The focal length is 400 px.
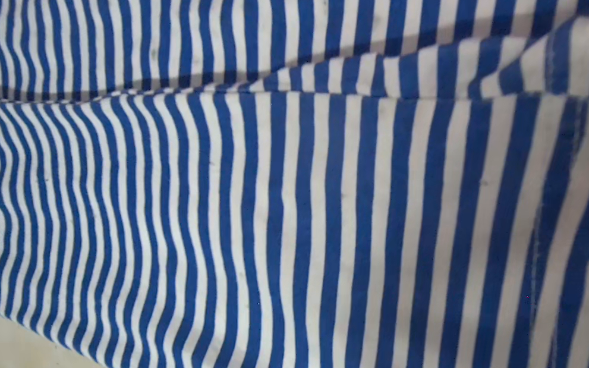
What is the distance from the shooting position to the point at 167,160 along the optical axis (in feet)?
0.516

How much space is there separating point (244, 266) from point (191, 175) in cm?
3.6

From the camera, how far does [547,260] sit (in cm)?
9.4

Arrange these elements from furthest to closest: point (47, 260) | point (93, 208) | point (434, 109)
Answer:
point (47, 260) → point (93, 208) → point (434, 109)

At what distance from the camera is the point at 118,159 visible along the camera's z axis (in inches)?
6.74

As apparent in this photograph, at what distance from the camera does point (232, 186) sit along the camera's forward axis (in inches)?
5.67

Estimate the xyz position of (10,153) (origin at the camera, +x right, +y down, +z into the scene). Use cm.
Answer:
(-12.6, -1.2, 20.8)

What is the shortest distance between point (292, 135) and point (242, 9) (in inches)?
1.57

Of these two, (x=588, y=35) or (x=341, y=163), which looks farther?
(x=341, y=163)

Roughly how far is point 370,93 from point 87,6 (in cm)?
11.7

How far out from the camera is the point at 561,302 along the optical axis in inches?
3.66

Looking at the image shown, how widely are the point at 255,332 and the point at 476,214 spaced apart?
3.55 inches

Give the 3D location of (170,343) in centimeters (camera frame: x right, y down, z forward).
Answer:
(-4.9, 6.2, 17.2)

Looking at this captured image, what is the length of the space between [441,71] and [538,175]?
0.035 metres

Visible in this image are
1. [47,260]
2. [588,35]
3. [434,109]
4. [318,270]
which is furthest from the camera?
[47,260]

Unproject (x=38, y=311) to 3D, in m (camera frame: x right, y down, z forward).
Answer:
(-0.119, 0.058, 0.211)

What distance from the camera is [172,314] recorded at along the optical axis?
169 mm

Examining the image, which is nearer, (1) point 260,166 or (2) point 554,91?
(2) point 554,91

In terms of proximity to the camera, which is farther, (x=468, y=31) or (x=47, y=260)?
(x=47, y=260)

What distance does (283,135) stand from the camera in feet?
0.429

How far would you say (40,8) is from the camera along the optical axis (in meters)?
0.182

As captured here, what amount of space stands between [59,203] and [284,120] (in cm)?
12.2

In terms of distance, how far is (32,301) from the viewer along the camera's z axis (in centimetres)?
21.3
